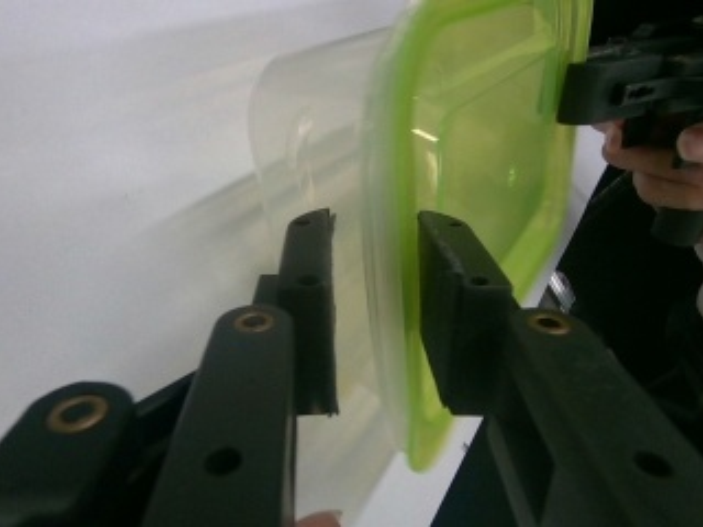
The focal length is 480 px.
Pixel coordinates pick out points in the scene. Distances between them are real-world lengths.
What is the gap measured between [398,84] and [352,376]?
100 mm

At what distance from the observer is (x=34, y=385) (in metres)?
0.101

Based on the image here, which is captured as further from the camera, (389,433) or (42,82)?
(389,433)

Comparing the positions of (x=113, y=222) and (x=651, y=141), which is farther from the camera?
(x=651, y=141)

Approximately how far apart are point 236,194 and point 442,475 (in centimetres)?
12.3

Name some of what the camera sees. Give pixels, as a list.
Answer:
- green lid [471,143]

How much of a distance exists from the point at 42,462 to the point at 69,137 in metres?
0.101

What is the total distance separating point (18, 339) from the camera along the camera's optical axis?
0.102 meters

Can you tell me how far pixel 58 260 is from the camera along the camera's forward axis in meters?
0.113

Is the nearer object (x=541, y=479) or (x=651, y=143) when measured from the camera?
(x=541, y=479)

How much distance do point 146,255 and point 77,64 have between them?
5.9 cm

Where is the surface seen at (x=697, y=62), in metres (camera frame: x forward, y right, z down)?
(0.186, 0.134, -0.078)

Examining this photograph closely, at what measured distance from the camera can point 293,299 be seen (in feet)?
0.267

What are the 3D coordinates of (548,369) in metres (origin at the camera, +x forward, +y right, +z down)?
(0.064, 0.026, 0.014)

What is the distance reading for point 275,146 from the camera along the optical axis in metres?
0.170

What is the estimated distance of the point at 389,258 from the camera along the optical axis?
104 mm

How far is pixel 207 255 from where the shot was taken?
0.140 metres

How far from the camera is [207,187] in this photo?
0.148m
